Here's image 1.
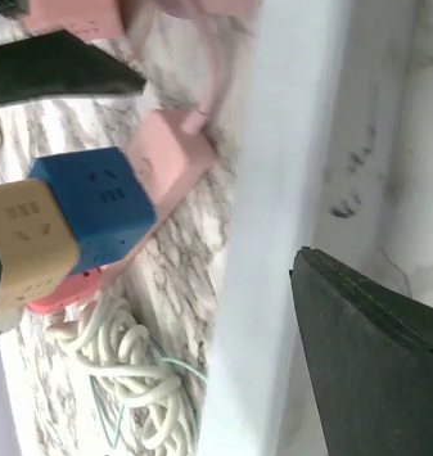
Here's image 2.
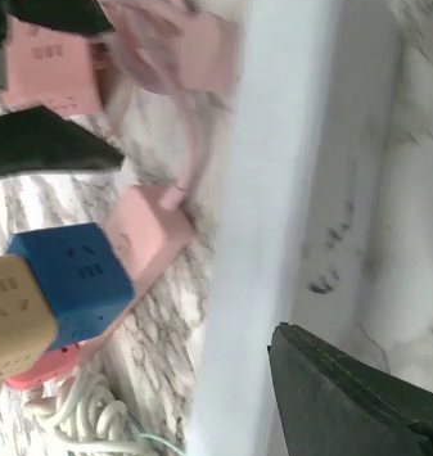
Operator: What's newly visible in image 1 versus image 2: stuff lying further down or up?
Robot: down
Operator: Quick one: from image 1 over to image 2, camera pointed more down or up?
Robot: up
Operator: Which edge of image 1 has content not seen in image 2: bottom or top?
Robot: bottom
